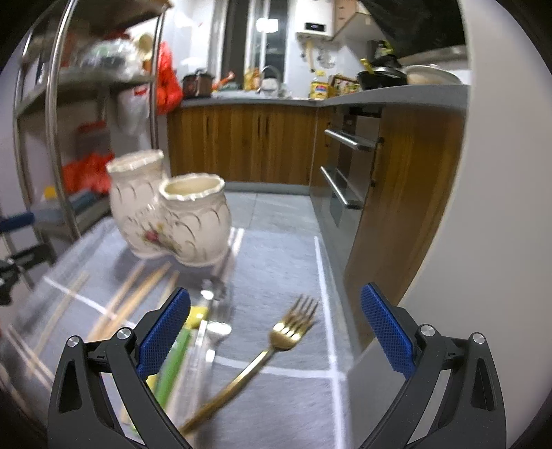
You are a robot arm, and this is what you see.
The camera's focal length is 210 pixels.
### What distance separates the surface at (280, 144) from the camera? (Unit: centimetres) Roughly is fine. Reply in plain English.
The surface at (280, 144) sits 156 centimetres from the camera.

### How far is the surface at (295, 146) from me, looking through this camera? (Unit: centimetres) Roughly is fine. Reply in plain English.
The surface at (295, 146) has a depth from the camera of 156 centimetres.

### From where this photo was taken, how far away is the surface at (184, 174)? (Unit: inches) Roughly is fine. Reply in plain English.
Looking through the camera, the surface at (184, 174) is about 67 inches away.

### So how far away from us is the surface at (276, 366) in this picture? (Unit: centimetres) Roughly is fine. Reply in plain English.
The estimated depth of the surface at (276, 366) from the camera is 15 centimetres.

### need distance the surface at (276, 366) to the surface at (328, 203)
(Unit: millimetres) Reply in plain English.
Measured in 3D, the distance from the surface at (276, 366) to the surface at (328, 203) is 1045 millimetres.

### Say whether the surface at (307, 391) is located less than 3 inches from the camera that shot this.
No.

